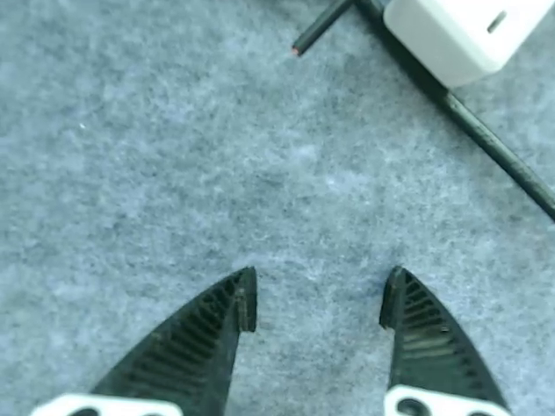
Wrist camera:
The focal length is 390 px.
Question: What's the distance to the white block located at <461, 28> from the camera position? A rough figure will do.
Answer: About 11 cm.

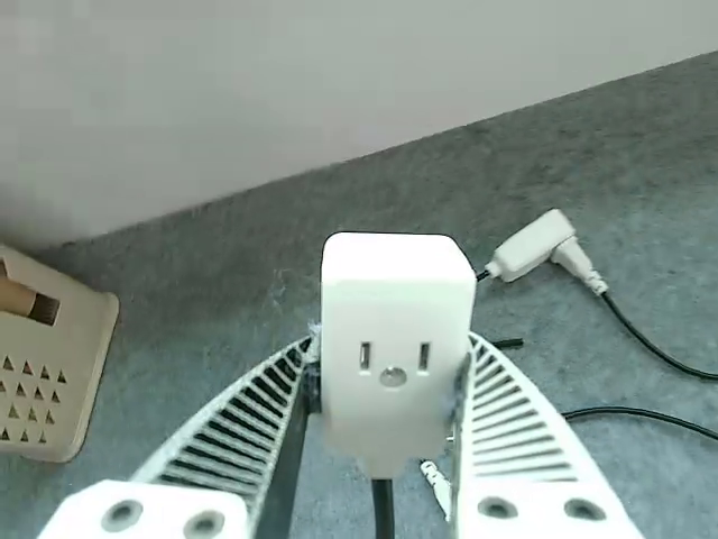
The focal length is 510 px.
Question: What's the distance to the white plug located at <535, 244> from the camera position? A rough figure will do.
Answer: About 33 cm.

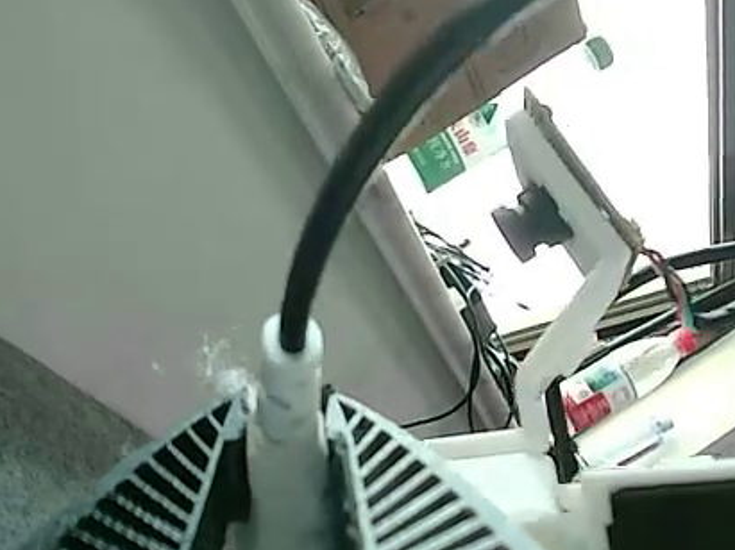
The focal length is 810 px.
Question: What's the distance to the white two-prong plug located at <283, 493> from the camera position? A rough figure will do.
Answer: About 12 cm.

